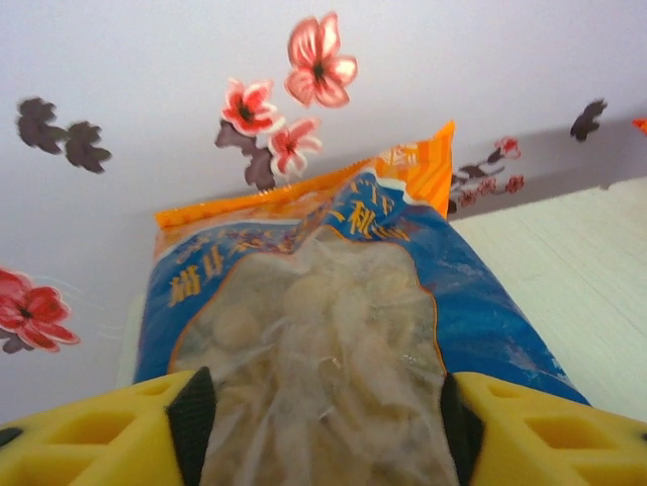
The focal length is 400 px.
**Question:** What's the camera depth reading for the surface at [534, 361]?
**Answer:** I'd say 12.6 cm.

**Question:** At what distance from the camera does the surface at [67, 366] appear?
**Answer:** That's 43.8 cm.

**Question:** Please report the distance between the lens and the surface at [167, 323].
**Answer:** Estimated at 15.2 cm.

